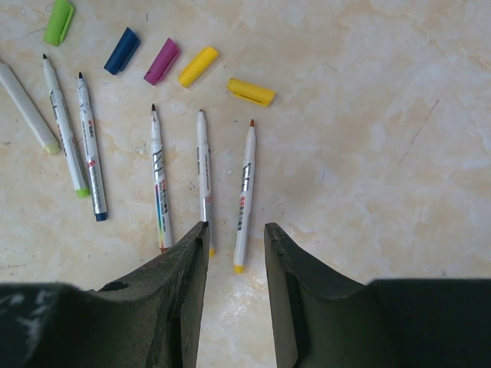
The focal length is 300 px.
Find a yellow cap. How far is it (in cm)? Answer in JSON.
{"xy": [205, 57], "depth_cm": 25.7}
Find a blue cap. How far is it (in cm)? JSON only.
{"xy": [128, 44], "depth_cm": 26.1}
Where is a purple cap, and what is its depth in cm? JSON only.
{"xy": [169, 53], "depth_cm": 25.9}
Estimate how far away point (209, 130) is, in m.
0.27
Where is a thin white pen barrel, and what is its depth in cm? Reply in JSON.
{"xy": [38, 126], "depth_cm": 26.8}
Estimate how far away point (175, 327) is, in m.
0.07
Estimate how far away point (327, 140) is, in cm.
26.5
